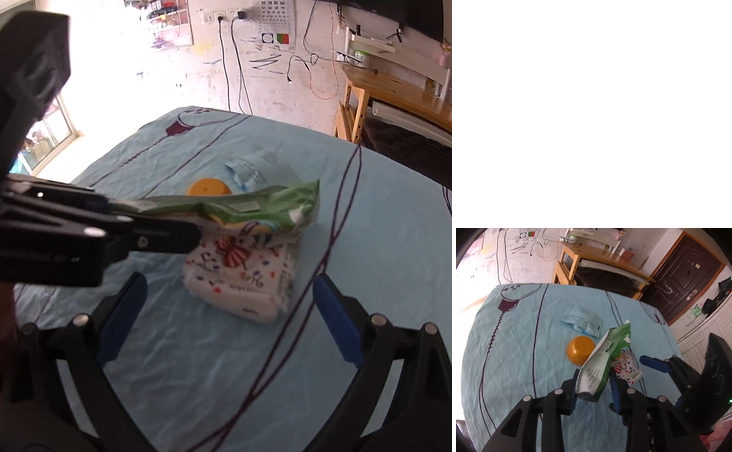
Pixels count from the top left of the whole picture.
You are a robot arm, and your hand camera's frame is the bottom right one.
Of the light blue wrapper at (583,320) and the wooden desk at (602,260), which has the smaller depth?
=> the light blue wrapper
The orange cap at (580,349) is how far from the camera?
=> 134mm
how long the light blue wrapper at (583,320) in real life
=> 69mm
